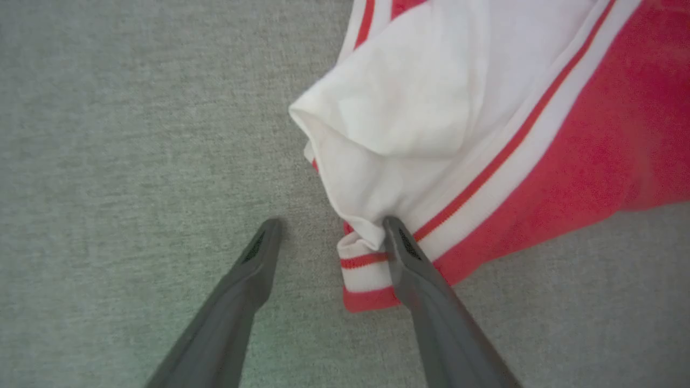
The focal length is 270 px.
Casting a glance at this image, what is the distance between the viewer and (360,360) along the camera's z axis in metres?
0.10

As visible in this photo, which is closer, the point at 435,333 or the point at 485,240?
the point at 435,333

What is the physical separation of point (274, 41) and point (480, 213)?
3.98 inches

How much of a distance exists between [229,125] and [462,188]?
0.09 m

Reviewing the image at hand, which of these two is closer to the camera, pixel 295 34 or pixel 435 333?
pixel 435 333

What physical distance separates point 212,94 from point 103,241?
0.07m

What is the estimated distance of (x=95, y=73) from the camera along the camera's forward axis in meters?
0.10

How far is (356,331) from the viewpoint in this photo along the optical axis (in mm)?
98

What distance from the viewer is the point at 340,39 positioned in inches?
4.08

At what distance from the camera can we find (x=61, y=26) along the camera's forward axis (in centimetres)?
9.8

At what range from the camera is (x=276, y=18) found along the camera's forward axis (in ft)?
0.34

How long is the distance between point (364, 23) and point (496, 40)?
52 mm

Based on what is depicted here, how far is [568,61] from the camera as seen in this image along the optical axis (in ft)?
0.34

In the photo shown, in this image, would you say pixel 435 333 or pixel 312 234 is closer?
pixel 435 333

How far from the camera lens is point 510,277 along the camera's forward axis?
105 mm

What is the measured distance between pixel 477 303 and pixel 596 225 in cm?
6.3

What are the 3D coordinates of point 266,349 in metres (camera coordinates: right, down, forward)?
(-0.027, 0.059, 0.094)

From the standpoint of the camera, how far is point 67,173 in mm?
92

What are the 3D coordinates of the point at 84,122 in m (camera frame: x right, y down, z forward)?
(-0.095, -0.023, 0.094)

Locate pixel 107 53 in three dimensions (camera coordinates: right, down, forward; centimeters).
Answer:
(-8.9, -5.0, 9.7)
